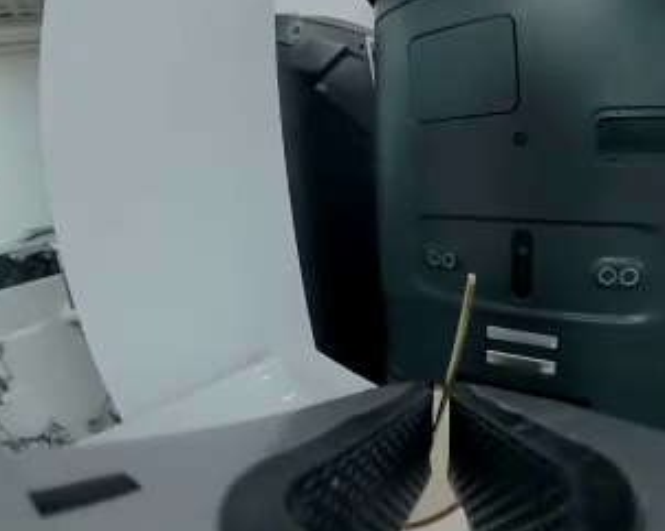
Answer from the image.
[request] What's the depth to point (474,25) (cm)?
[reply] around 31.6 centimetres
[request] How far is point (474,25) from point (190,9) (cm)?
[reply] around 32.3 centimetres
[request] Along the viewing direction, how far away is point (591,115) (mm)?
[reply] around 256 millimetres
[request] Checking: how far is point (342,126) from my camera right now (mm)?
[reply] around 749 millimetres
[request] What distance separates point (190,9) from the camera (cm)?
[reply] around 29.1 centimetres
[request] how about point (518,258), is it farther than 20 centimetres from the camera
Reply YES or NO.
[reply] YES
